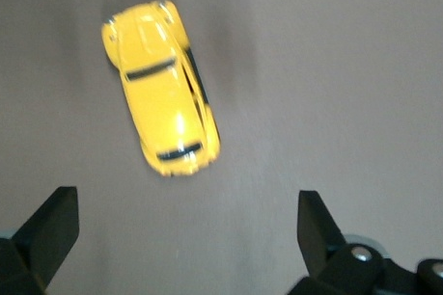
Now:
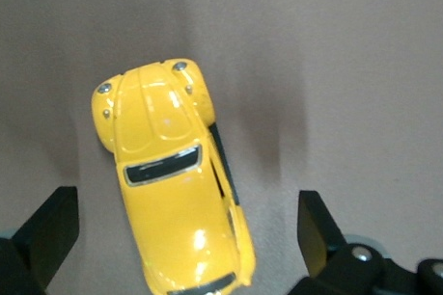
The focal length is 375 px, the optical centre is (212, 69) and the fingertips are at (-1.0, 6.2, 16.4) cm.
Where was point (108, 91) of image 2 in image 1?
[112, 23]
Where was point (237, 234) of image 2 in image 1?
[204, 117]
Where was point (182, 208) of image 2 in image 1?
[164, 96]
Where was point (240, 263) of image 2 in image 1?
[206, 138]
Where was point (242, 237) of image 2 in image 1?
[208, 122]
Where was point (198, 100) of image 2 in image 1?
[175, 29]
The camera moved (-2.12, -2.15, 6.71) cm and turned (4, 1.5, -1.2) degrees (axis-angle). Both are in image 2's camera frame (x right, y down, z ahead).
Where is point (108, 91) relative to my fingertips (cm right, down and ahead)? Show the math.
In image 1: (112, 23)
Lens distortion: small
Without the rotation = (112, 23) rotated by (-4, -1.5, 1.2) degrees = (103, 47)
Disparity in y = 47 - 91 = -44 px
Pixels from centre = 47 - 69 = -22 px
Depth = (focal length * move down - pixels from centre * move ahead) / disparity = (375 * (-2.15) - (-22) * 6.71) / (-44) = (-806.25 - (-147.62)) / (-44) = -658.63 / (-44) = 15.0 cm
Right of the camera = (x - centre x) * depth / focal length = (108 - 212) * 15.0 / 375 = -4.2 cm
Down from the camera = (y - centre y) * depth / focal length = (91 - 69) * 15.0 / 375 = 0.9 cm
Offset = (right, down, depth) - fingertips = (-4.2, 0.9, 15.0) - (-1.0, 6.2, 16.4) = (-3.2, -5.3, -1.4) cm
Between the fingers? no
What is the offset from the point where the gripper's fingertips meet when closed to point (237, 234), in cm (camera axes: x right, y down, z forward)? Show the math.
In image 1: (204, 117)
Lens distortion: small
Without the rotation = (204, 117) rotated by (-4, -1.5, 1.2) degrees = (193, 144)
Disparity in y = 144 - 234 = -90 px
Pixels from centre = 144 - 69 = 75 px
Depth = (focal length * move down - pixels from centre * move ahead) / disparity = (375 * (-2.15) - 75 * 6.71) / (-90) = (-806.25 - 503.25) / (-90) = -1309.5 / (-90) = 14.6 cm
Right of the camera = (x - centre x) * depth / focal length = (237 - 212) * 14.6 / 375 = 1.0 cm
Down from the camera = (y - centre y) * depth / focal length = (234 - 69) * 14.6 / 375 = 6.4 cm
Offset = (right, down, depth) - fingertips = (1.0, 6.4, 14.6) - (-1.0, 6.2, 16.4) = (2.0, 0.2, -1.8) cm
Between the fingers? maybe
